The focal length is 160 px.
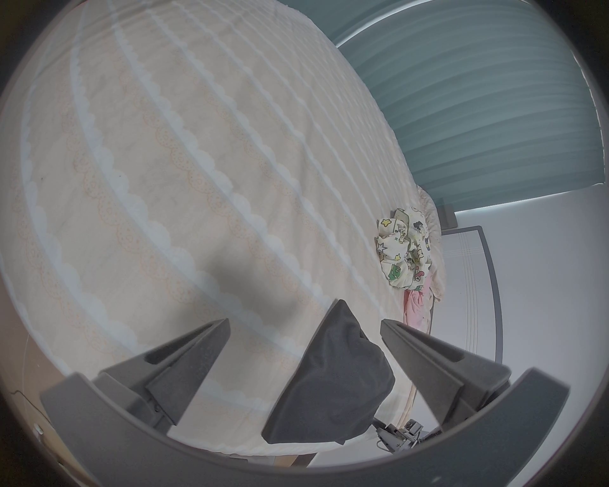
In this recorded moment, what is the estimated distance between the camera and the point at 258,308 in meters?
0.155

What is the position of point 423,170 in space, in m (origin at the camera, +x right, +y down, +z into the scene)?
(1.088, -0.667, 1.217)

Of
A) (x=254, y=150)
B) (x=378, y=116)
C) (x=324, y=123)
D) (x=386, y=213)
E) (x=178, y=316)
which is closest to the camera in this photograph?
(x=178, y=316)

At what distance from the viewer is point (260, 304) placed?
15.8 cm

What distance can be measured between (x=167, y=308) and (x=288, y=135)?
25.3 centimetres

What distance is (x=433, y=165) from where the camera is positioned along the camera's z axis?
3.716 feet

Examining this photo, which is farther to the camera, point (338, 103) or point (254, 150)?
point (338, 103)

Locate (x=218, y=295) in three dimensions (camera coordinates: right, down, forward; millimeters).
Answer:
(-75, 45, 131)

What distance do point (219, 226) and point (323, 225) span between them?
144 mm

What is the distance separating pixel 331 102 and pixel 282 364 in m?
0.531

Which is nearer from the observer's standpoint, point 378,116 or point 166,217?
point 166,217

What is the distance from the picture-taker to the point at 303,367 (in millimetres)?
173

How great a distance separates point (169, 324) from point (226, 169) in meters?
0.150

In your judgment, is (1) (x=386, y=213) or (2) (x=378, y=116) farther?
(2) (x=378, y=116)

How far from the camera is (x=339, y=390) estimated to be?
7.63 inches

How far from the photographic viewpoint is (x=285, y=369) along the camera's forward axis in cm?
16.2

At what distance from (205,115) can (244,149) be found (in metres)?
0.061

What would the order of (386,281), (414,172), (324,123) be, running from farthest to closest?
1. (414,172)
2. (386,281)
3. (324,123)

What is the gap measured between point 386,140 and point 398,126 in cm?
73.1

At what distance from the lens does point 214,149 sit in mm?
141

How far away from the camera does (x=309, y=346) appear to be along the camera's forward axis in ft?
0.629

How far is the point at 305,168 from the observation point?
0.228 m

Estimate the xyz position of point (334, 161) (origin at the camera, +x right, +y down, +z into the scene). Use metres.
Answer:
(0.056, -0.153, 0.285)
